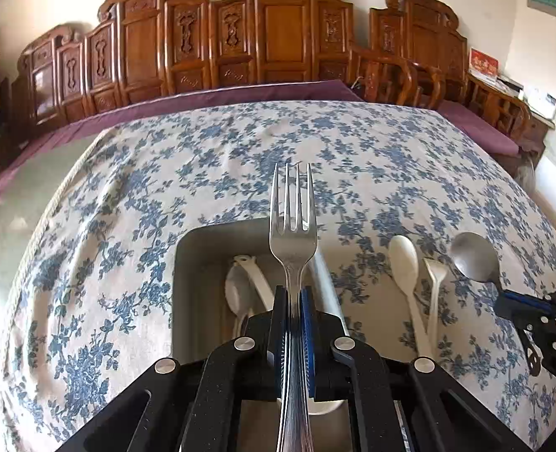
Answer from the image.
Would you say the spot at pixel column 129, row 370 lies more than 9 cm from where the camera is? Reply YES or NO.
YES.
Find the depth of the spot at pixel column 292, row 70. Tell me briefly.
It's roughly 108.0 cm from the lens.
Determine whether the spot at pixel column 348, row 372 or the spot at pixel column 164, row 221 is closer to the camera. Tell me briefly.
That's the spot at pixel column 348, row 372.
If I'm looking through this camera, how far away is the spot at pixel column 425, row 135? Tell me briefly.
Roughly 50.1 cm from the viewpoint.
What's the range from the camera to the spot at pixel column 109, row 119? Tell me briefly.
Roughly 92.1 cm from the viewpoint.
